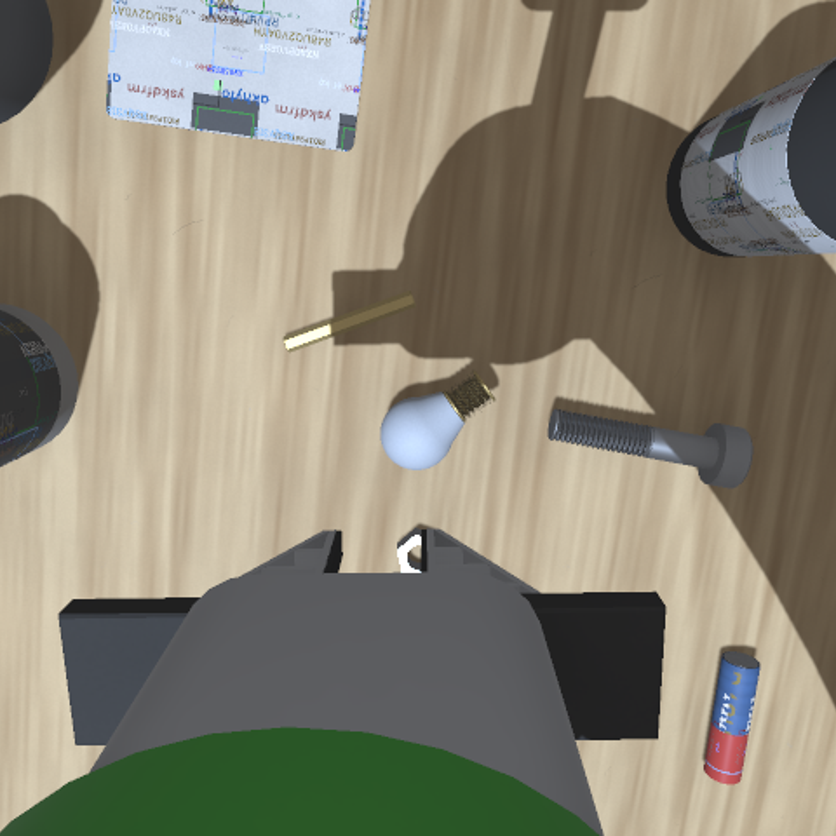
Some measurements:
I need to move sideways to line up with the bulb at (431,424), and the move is 12 millimeters right.
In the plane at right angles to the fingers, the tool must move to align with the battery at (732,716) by 129 millimeters right and 117 millimeters down.
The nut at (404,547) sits 125 millimeters from the gripper's fingertips.
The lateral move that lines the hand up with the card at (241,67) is 54 millimeters left.
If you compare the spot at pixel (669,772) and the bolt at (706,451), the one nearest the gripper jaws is the bolt at (706,451).
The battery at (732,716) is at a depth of 304 millimeters.
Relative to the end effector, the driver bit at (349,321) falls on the left.
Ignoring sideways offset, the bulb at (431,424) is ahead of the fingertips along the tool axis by 102 millimeters.
